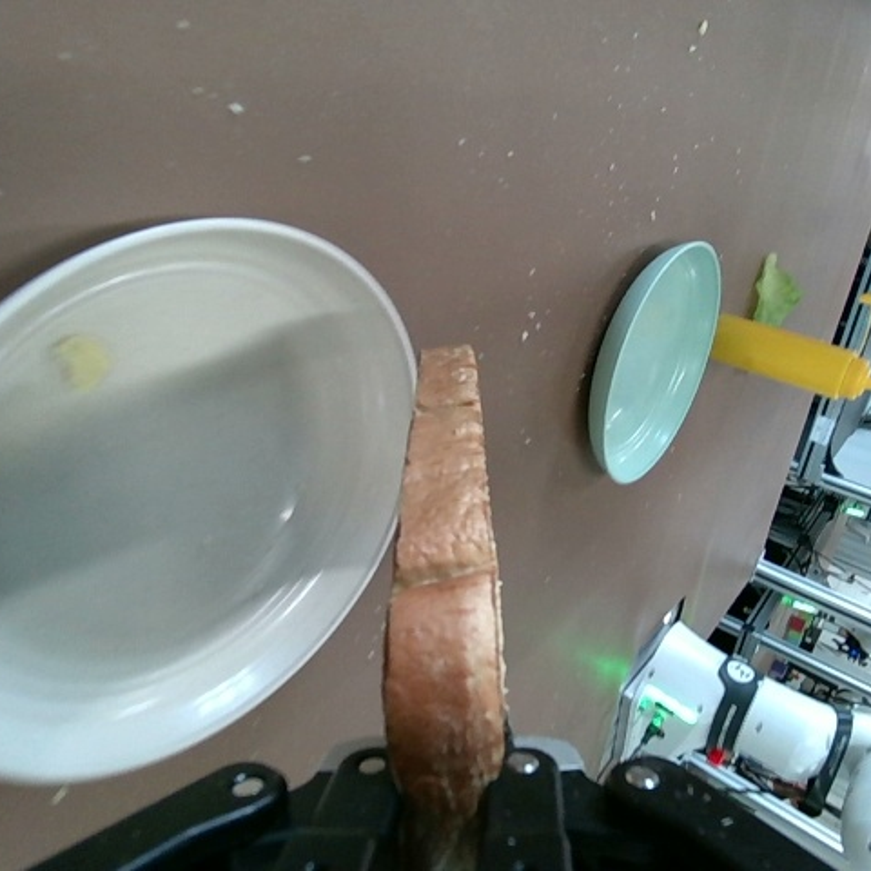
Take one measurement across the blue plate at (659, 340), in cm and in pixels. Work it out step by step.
Actual size ≈ 19.3 cm
Edge pixels: (611, 476), (694, 241)
Apparent size = √((694 - 611)² + (476 - 241)²) = 249 px
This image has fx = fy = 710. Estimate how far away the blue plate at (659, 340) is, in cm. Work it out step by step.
Distance from the camera = focal length · actual size / apparent size = 710 · 19.3 / 249 = 55.0 cm
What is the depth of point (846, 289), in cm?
136.0
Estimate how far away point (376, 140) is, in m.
0.282
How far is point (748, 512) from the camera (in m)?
1.327
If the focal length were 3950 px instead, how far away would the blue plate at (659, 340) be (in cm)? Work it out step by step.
Distance from the camera = focal length · actual size / apparent size = 3950 · 19.3 / 249 = 306.2 cm
